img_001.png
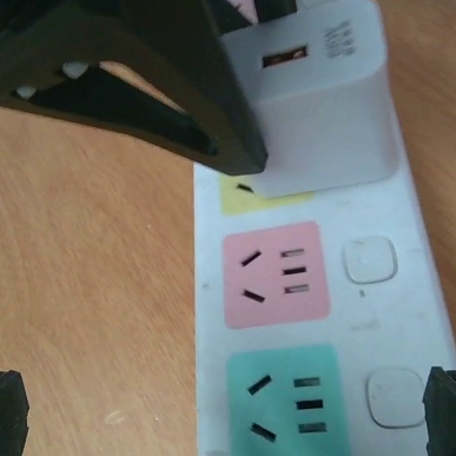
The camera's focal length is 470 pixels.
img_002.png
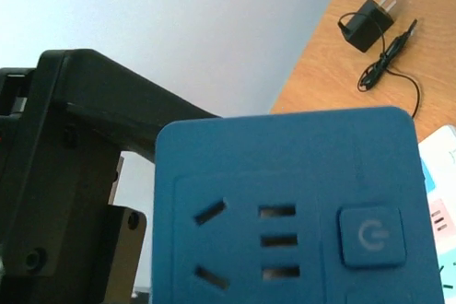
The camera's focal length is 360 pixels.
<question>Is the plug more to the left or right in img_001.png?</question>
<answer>right</answer>
